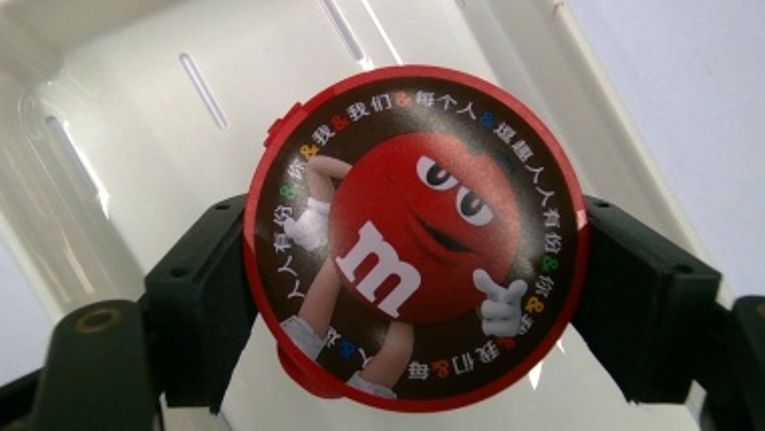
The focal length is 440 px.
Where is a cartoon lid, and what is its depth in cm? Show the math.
Location: (411, 248)
Opposite edges: (246, 238), (586, 238)
Apparent span = 586 - 246 = 340 px
True span ≈ 6.3 cm
Depth = focal length × true span / apparent span = 440 × 6.3 / 340 = 8.2 cm
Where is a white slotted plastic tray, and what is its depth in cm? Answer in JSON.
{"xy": [93, 99], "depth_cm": 17.1}
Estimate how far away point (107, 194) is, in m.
0.169
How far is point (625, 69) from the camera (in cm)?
21.5
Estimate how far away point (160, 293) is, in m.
0.064
